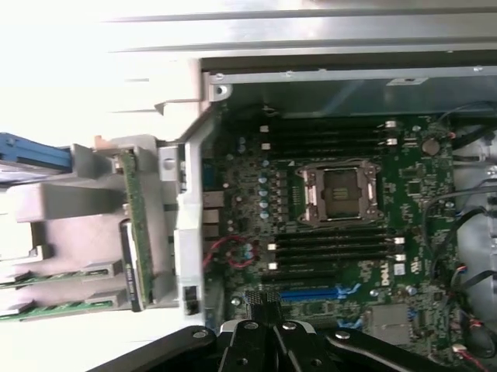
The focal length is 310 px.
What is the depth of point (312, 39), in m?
0.386
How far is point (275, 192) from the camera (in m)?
0.362
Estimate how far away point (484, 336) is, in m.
0.360
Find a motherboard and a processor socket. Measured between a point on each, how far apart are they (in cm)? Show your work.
Motherboard: pixel (314, 201), depth ~ 35.8 cm
Processor socket: pixel (340, 189), depth ~ 36.2 cm
Gap across the image ~ 3.5 cm
Depth gap = 36.2 - 35.8 = 0.4 cm
Straight-line distance = sqrt(gap across the image**2 + depth gap**2) = sqrt(3.5**2 + 0.4**2) = 3.5 cm
